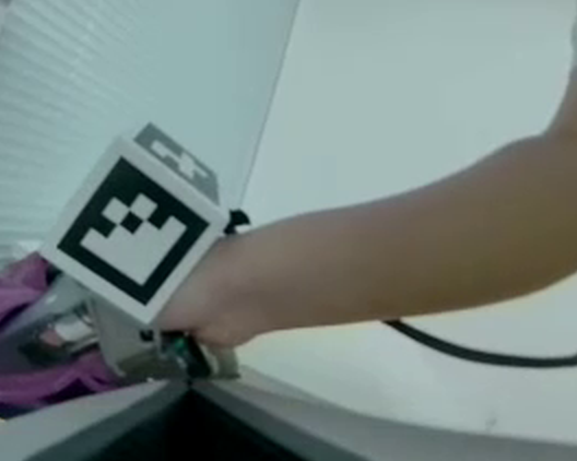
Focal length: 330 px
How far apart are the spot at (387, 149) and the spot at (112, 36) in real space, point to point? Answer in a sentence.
The distance separating the spot at (387, 149) and the spot at (112, 36) is roughly 118.0 cm.
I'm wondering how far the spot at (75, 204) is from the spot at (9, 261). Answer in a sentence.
The spot at (75, 204) lies at a distance from the spot at (9, 261) of about 42.5 cm.
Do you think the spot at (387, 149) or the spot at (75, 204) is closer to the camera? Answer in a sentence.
The nearer to the camera, of the spot at (387, 149) and the spot at (75, 204), is the spot at (75, 204).
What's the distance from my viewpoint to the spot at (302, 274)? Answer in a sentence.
From the lens, the spot at (302, 274) is about 15.9 cm away.
